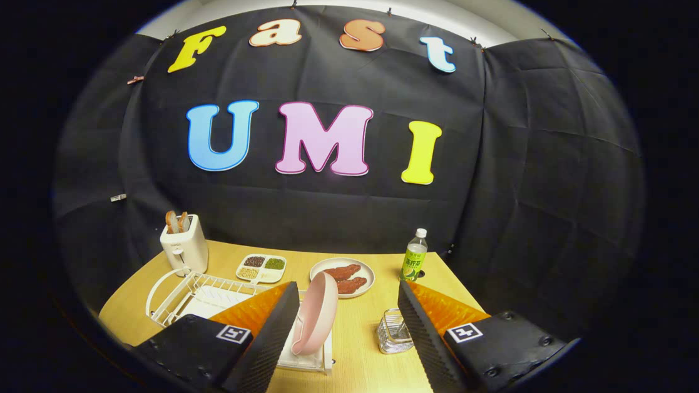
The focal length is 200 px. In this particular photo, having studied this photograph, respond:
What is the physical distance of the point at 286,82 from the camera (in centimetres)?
62.3

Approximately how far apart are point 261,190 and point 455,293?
2.519 ft

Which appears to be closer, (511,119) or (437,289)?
(437,289)

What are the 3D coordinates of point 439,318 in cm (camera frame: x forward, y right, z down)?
(8.1, 4.7, 7.3)

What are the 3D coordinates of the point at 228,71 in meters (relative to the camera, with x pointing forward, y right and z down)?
(0.548, -0.476, -0.570)

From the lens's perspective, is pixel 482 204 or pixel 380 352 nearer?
pixel 380 352

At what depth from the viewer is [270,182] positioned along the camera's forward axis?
0.711 metres

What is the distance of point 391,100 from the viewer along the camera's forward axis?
726 millimetres

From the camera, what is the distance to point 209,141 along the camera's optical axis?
0.613 m

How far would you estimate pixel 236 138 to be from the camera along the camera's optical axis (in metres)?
0.636

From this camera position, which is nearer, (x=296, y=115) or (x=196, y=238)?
(x=196, y=238)

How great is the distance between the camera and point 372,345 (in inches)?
12.55

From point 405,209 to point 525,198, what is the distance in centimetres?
55.7

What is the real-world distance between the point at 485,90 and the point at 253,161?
120.2 centimetres

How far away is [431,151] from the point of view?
81.8 centimetres

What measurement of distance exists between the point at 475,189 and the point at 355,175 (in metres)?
0.630

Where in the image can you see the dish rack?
(179,287)

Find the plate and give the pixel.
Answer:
(316, 312)

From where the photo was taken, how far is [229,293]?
16.35 inches
